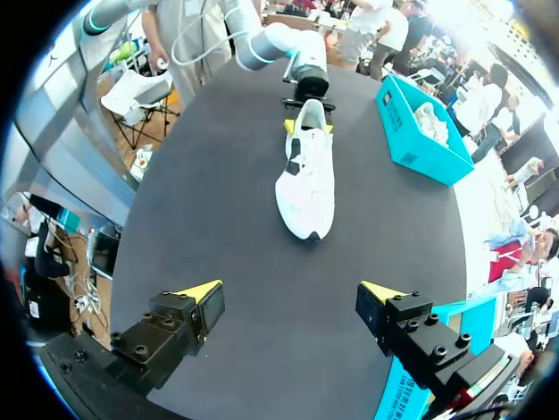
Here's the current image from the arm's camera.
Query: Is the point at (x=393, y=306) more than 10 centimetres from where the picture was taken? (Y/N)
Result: N
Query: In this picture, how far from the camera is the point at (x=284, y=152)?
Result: I'd say 43.3 centimetres.
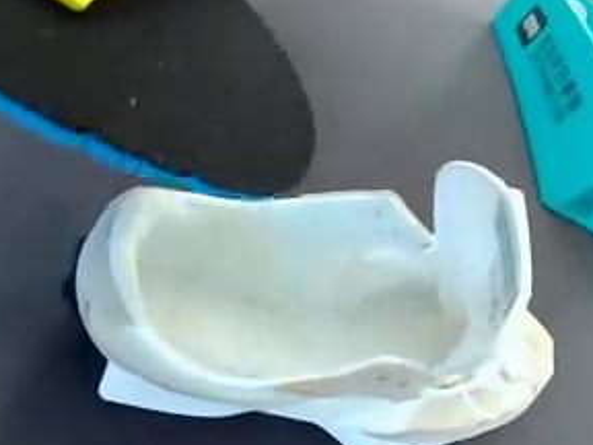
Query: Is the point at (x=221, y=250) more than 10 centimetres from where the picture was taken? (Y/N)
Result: Y
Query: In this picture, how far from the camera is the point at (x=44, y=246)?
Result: I'd say 23.8 centimetres.
